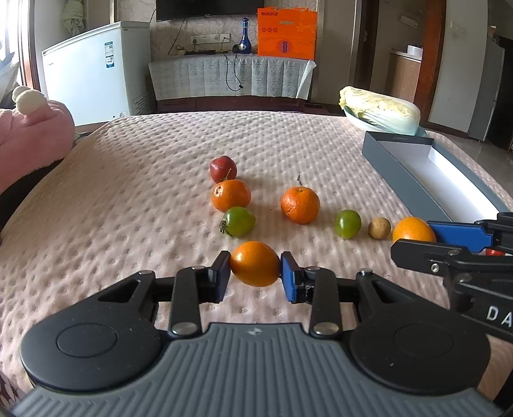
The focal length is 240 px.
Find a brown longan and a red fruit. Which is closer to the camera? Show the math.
Brown longan: at (379, 227), depth ≈ 21.4 cm
Red fruit: at (222, 168), depth ≈ 27.6 cm
Comparison: 21.4 < 27.6
Closer: brown longan
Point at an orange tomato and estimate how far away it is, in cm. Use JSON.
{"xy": [255, 263], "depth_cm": 13.9}
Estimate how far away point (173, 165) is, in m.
0.327
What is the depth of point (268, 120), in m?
0.474
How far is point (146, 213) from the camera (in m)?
0.246
